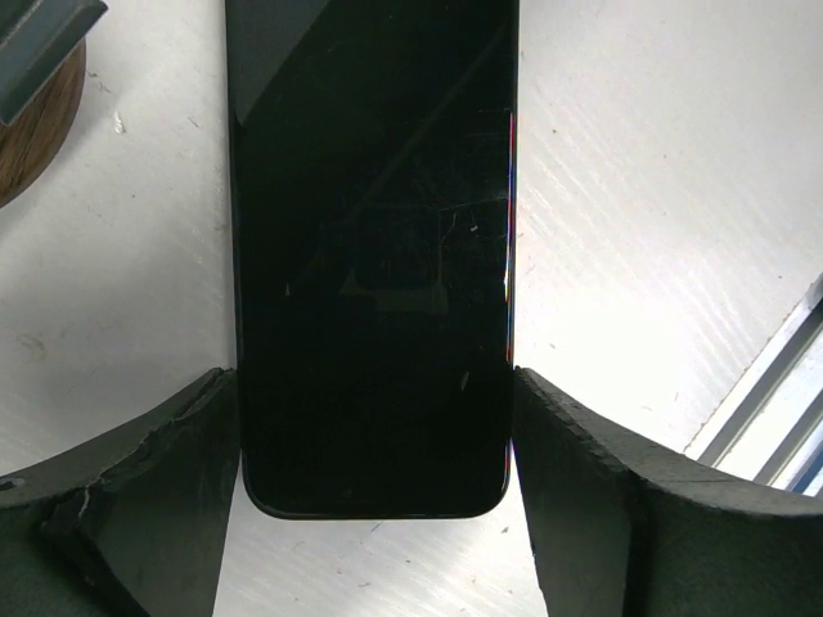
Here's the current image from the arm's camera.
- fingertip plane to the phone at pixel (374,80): 5.0 centimetres
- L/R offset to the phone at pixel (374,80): Left: 0.1 centimetres
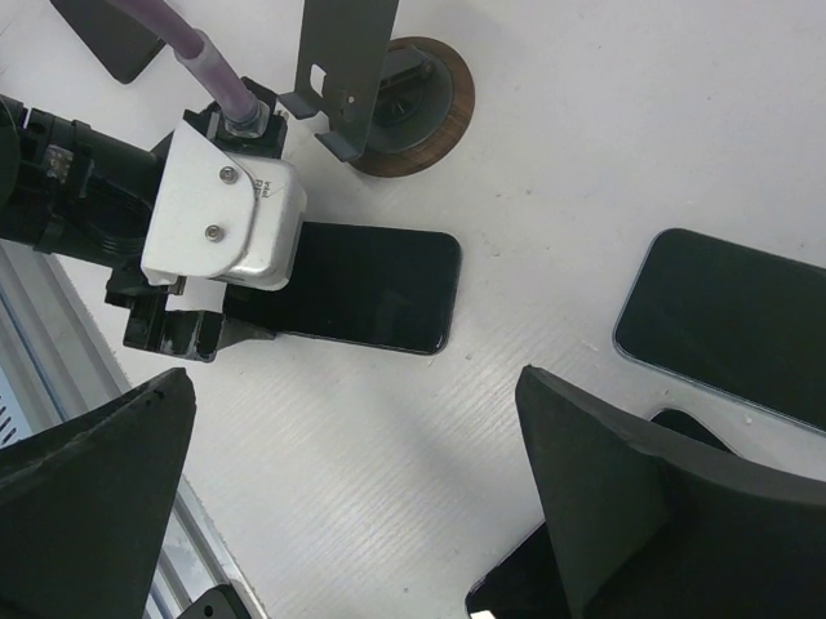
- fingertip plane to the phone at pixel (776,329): 7.4 centimetres
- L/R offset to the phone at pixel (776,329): Right: 19.1 centimetres
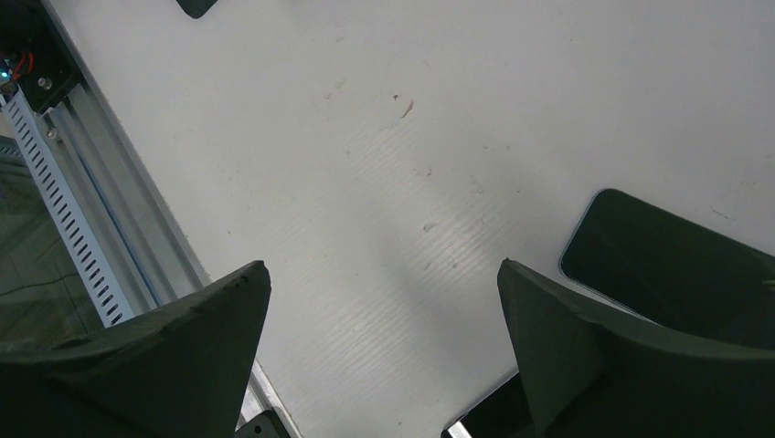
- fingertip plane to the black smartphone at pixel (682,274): 5.6 centimetres
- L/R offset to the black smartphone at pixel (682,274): Right: 19.5 centimetres
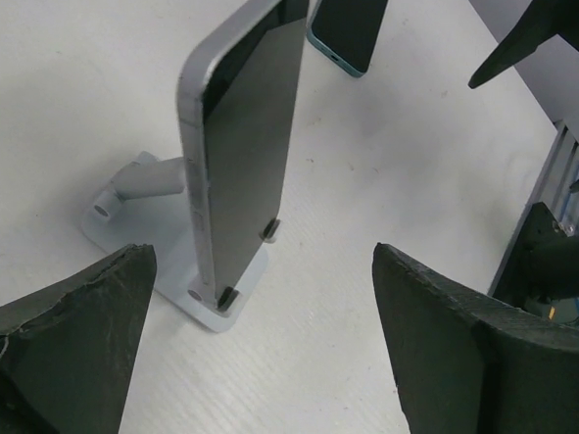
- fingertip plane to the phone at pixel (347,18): 31.7 centimetres
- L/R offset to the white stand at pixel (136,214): Left: 7.5 centimetres
